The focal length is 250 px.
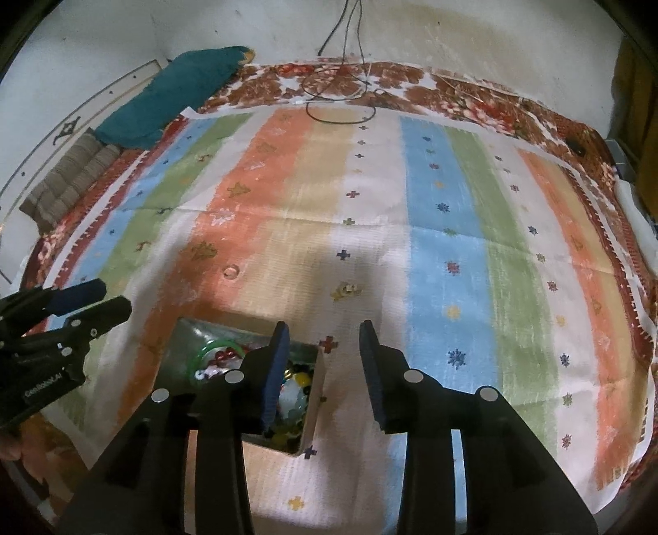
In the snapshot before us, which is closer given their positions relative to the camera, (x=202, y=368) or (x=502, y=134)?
(x=202, y=368)

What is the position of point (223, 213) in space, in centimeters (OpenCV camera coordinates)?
(-16.2, -8.7, 36.5)

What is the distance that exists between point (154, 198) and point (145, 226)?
8.3cm

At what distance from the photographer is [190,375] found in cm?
22.0

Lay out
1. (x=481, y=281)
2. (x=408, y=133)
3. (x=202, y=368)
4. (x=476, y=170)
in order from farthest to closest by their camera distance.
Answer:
(x=408, y=133)
(x=476, y=170)
(x=481, y=281)
(x=202, y=368)

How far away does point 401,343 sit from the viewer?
0.250 meters

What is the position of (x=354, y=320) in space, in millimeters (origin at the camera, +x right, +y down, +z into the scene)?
(29, 55, 269)

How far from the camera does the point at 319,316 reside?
0.903 feet

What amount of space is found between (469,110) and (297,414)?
2.828 feet

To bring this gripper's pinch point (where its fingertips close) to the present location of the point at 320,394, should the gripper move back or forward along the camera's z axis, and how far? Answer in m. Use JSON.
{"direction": "forward", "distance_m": 0.092}

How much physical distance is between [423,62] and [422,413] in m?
1.034

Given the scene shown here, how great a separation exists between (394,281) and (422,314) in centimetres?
5.2

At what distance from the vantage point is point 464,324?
0.259 meters

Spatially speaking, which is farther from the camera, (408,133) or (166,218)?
(408,133)

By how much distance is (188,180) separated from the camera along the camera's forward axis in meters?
0.424

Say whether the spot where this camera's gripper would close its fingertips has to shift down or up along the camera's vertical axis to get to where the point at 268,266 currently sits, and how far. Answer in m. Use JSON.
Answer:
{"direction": "up", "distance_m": 0.040}

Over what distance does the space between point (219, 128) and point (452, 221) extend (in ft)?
1.941

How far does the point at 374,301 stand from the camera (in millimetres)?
280

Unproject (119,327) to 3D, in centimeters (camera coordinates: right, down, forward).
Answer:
(-29.0, 8.0, 25.5)

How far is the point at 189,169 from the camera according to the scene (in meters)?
0.448

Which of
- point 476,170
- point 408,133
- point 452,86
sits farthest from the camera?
point 452,86

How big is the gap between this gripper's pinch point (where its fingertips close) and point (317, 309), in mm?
152

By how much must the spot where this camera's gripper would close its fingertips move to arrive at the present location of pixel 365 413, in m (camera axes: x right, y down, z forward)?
(0.034, 0.101, 0.083)

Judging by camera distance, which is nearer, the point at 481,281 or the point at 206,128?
the point at 481,281

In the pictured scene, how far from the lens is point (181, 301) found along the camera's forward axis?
279 mm

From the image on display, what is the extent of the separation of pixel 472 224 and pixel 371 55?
2.577ft

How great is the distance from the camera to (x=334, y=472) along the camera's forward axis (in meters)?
0.178
